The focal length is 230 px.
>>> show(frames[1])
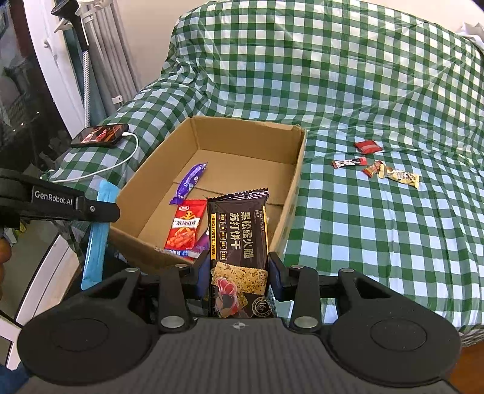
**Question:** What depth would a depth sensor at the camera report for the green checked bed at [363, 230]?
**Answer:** 16 inches

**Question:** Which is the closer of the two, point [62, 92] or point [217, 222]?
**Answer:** Point [217, 222]

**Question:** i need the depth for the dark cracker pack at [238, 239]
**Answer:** 6 inches

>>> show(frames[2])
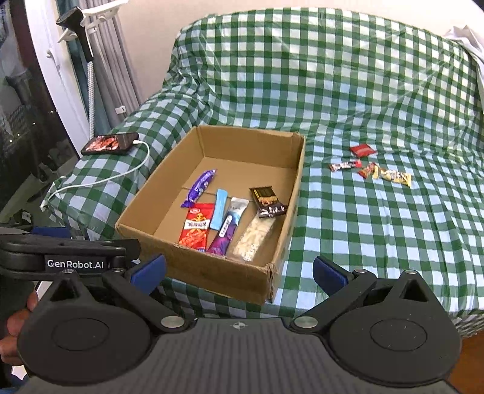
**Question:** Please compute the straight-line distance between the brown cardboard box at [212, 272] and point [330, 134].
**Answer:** 23 inches

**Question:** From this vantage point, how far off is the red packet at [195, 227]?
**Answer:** 18 inches

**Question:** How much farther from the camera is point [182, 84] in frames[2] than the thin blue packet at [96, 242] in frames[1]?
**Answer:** 21 inches

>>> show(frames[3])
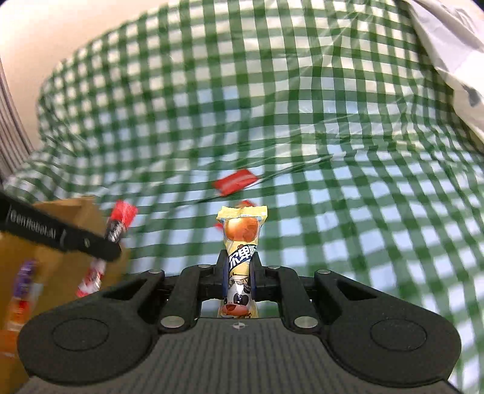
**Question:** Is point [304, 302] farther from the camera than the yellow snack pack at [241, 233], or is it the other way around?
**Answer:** The yellow snack pack at [241, 233]

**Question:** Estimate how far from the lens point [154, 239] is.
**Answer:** 15 inches

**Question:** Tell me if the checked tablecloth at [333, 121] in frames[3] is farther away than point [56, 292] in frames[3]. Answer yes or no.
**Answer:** Yes

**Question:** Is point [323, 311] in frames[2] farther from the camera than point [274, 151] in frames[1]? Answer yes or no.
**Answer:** No

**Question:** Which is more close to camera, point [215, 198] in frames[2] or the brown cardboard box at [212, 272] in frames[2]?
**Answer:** The brown cardboard box at [212, 272] in frames[2]

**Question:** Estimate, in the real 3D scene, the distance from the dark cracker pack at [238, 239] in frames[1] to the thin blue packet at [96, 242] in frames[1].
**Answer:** 5 inches

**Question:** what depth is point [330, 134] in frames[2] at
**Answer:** 26 inches

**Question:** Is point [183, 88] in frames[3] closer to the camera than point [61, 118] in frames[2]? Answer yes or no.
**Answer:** Yes

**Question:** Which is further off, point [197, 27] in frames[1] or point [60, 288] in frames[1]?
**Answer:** Point [60, 288] in frames[1]

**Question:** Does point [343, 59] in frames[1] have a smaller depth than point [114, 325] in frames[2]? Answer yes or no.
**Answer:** No

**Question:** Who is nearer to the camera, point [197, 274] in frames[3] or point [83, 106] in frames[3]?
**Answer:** Point [197, 274] in frames[3]

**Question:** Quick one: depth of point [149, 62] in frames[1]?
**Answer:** 36 inches

